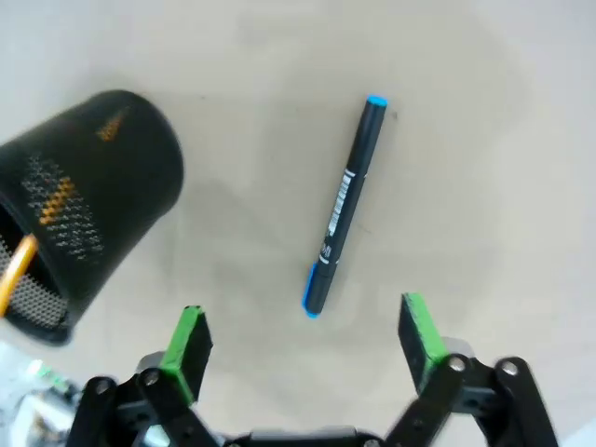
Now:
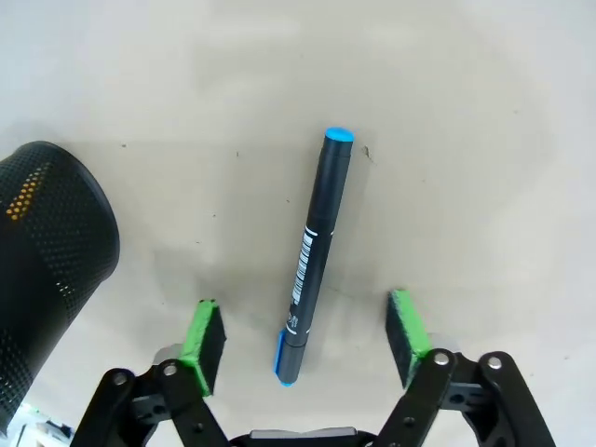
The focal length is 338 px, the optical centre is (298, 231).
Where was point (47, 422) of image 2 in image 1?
[51, 389]
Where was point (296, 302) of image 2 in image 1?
[331, 233]
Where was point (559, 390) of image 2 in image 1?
[547, 353]
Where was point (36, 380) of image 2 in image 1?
hidden
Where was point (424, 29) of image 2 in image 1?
[443, 29]
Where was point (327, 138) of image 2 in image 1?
[368, 102]
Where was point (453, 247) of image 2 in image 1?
[457, 197]
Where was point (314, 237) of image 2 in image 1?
[352, 178]
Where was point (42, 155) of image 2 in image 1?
[121, 100]
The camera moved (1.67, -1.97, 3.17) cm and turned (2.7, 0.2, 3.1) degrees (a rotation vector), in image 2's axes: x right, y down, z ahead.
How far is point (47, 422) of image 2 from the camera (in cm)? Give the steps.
Match in image 1: (51, 389)
Lens distortion: too large to triangulate
Depth by eye ≈ 55.8 cm
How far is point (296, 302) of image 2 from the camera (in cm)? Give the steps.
Match in image 1: (331, 233)
Lens distortion: small
Without the rotation = (331, 233) rotated by (-2.7, -0.2, -3.1) degrees = (330, 247)
Disparity in y = 247 - 302 = -55 px
Pixels from centre = 247 - 231 = 16 px
Depth = (focal length * move down - pixels from centre * move ahead) / disparity = (338 * (-1.97) - 16 * 3.17) / (-55) = (-665.86 - 50.72) / (-55) = -716.58 / (-55) = 13.0 cm
